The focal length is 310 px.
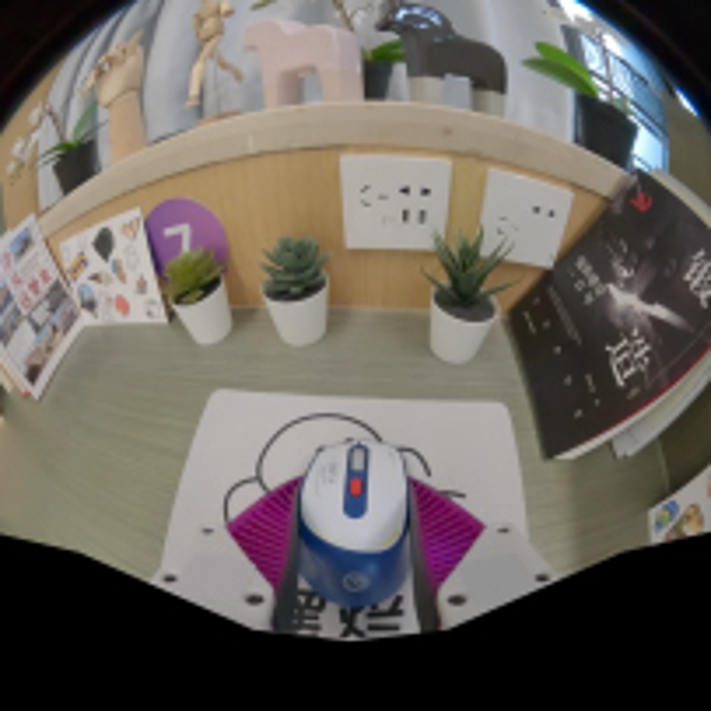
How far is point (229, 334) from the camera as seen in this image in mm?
307

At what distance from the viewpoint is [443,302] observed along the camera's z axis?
0.254 m

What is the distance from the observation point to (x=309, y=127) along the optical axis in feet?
0.622

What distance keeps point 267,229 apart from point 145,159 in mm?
161

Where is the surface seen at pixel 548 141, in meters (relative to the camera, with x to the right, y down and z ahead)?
(0.162, -0.180, 0.165)

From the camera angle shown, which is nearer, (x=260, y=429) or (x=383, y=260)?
(x=260, y=429)

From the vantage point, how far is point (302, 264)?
0.789 feet

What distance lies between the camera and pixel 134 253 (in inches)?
10.64

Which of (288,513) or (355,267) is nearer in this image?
(288,513)

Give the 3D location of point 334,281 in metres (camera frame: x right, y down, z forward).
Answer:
(-0.021, -0.074, 0.304)

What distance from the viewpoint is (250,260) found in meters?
0.289

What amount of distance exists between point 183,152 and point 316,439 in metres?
0.282

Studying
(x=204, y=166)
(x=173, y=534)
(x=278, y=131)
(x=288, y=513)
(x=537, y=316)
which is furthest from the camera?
(x=537, y=316)

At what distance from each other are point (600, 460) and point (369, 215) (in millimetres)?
300

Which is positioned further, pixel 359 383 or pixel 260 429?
pixel 359 383

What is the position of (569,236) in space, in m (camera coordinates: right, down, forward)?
(0.206, -0.116, 0.224)

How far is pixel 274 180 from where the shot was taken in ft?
0.743

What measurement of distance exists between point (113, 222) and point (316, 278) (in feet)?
0.867

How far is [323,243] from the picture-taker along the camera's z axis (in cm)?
27.1

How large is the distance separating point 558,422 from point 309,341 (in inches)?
9.24

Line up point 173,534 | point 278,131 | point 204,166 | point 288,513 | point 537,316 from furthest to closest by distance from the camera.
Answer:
1. point 537,316
2. point 204,166
3. point 278,131
4. point 173,534
5. point 288,513

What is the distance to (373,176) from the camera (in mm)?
217

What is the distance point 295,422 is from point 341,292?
145mm
